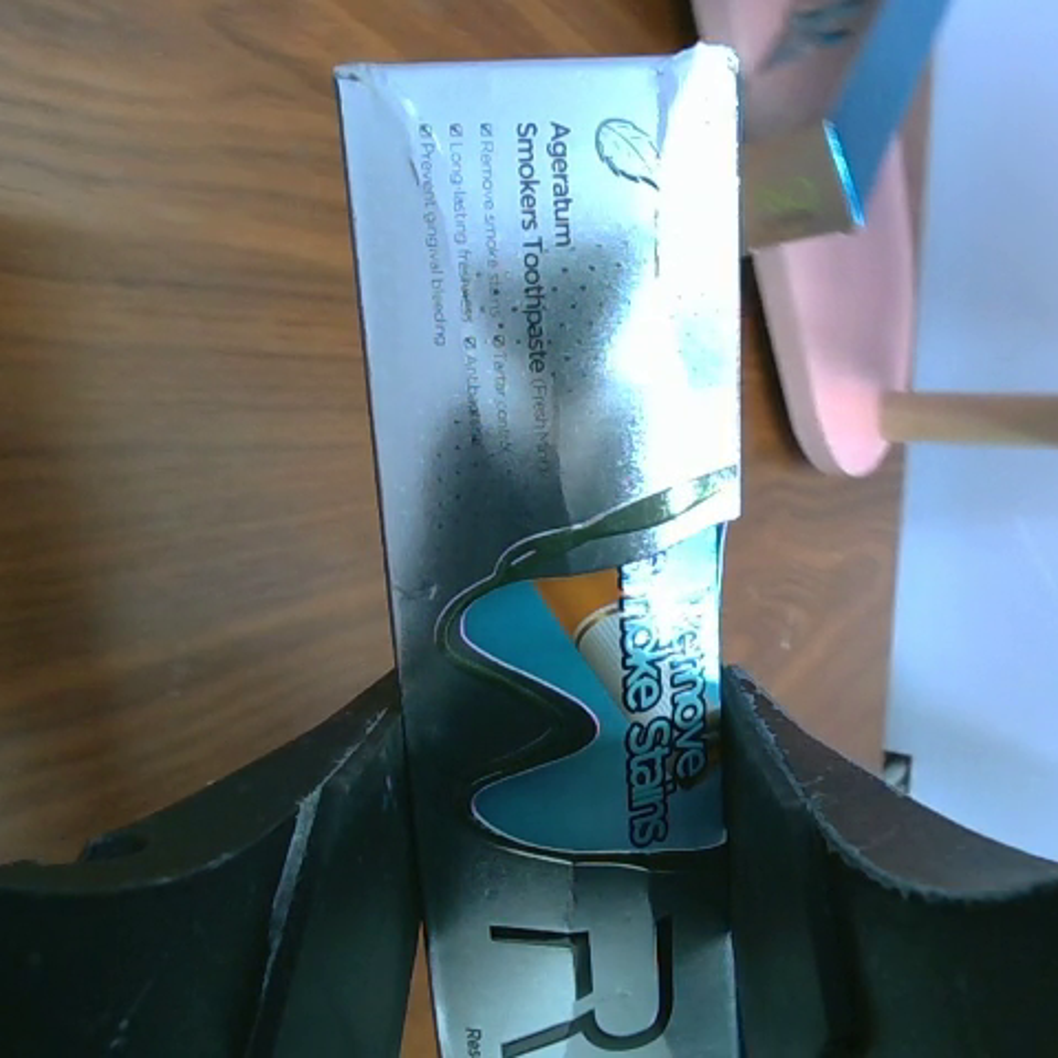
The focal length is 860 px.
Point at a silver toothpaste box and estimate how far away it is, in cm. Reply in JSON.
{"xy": [547, 208], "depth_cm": 9.7}
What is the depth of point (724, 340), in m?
0.104
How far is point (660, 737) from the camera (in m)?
0.114
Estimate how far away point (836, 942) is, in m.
0.065
